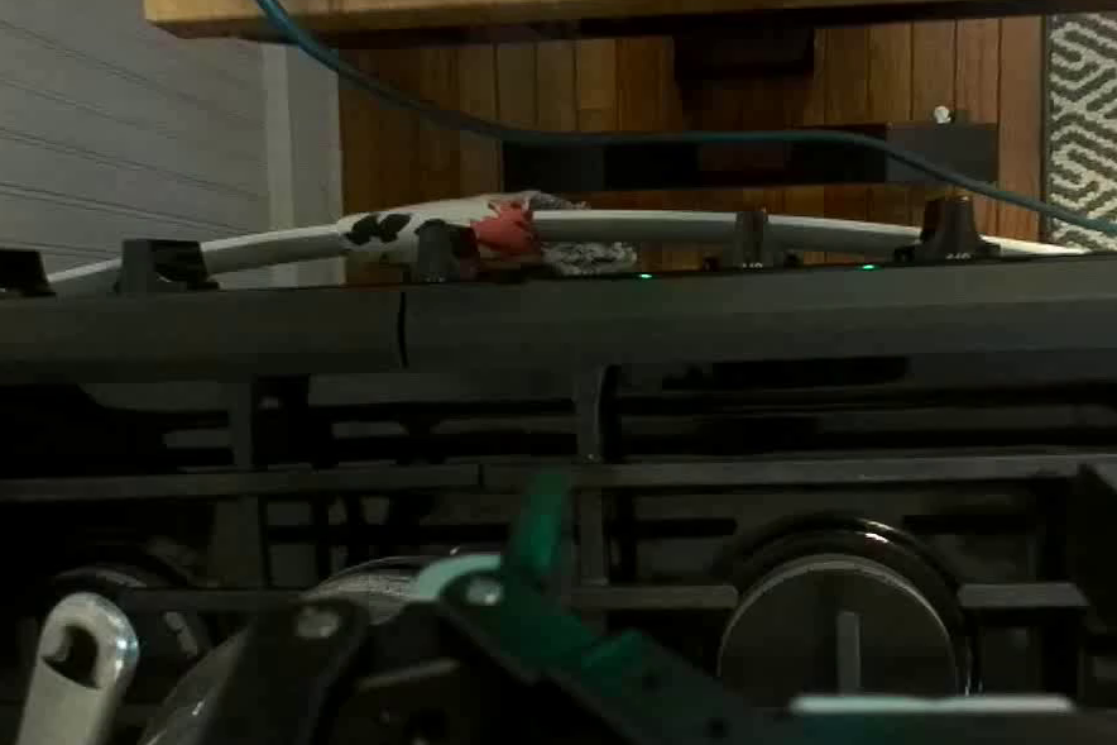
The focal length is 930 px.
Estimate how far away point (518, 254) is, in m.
0.49
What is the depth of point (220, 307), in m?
0.38
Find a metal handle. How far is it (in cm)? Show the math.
Pixel: (67, 714)
Opposite edges: (22, 711), (112, 732)
Size in the image = sqrt((112 - 22)^2 + (732 - 711)^2) = 92 px
True size: about 2.6 cm
Depth = focal length * true size / size in the image = 930 * 2.6 / 92 = 26.3 cm
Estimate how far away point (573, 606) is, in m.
0.38
